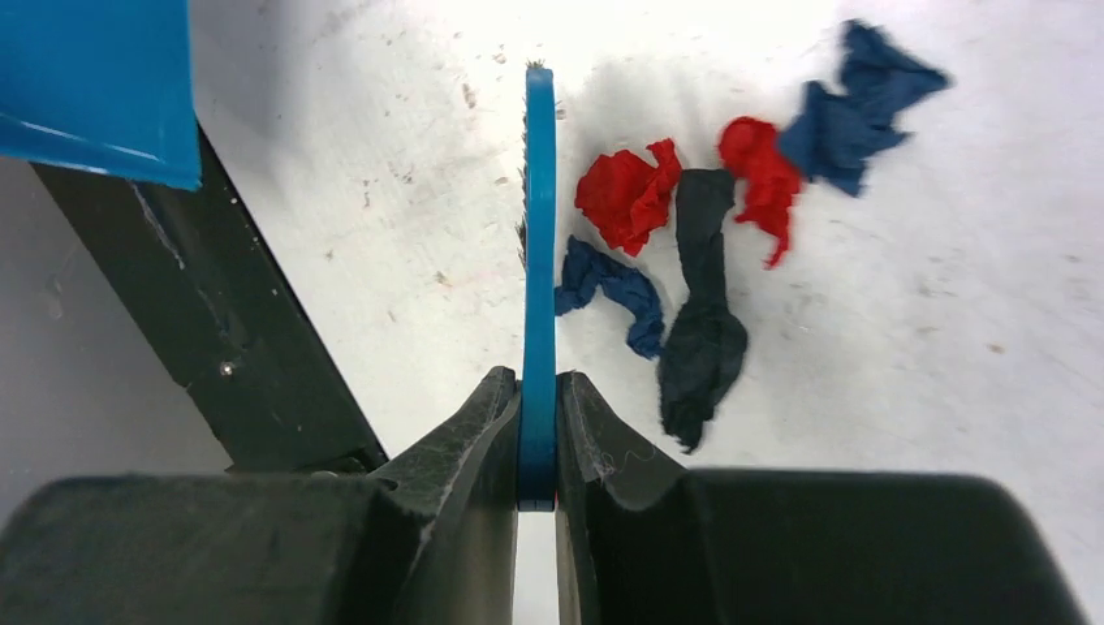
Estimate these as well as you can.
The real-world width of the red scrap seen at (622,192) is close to 5.0 centimetres.
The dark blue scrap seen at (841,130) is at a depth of 22.1 centimetres.
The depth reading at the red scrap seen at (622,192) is 25.6 centimetres.
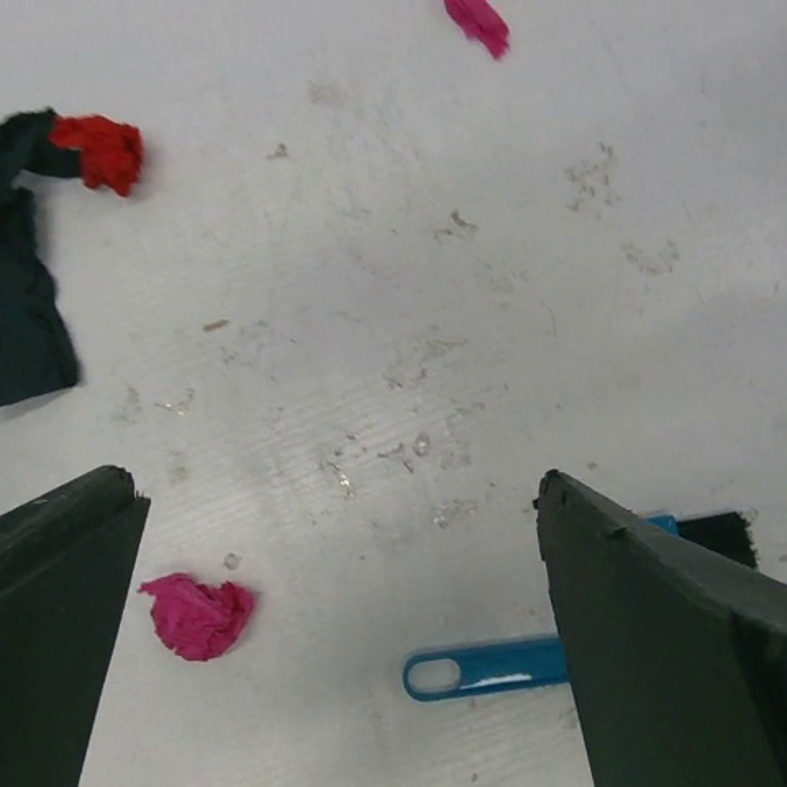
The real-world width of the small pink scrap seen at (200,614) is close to 4.1 centimetres.
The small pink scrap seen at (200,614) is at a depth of 29.3 centimetres.
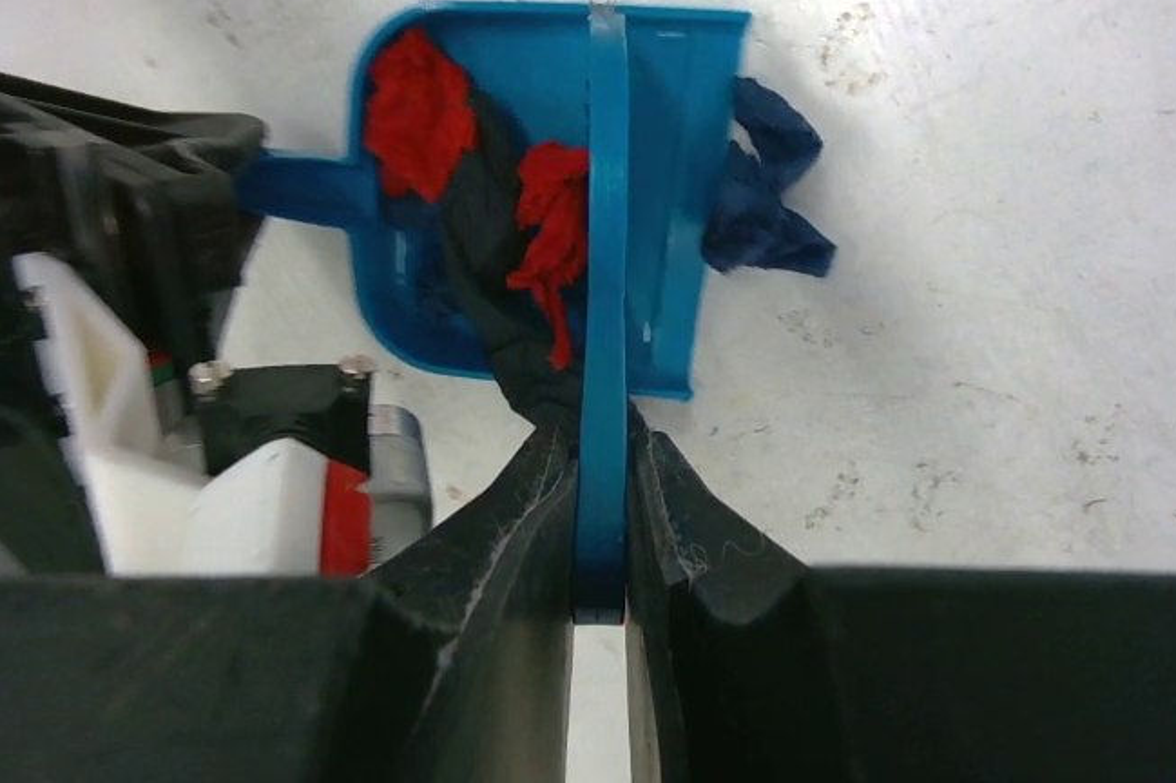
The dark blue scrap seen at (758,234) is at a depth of 24.1 centimetres.
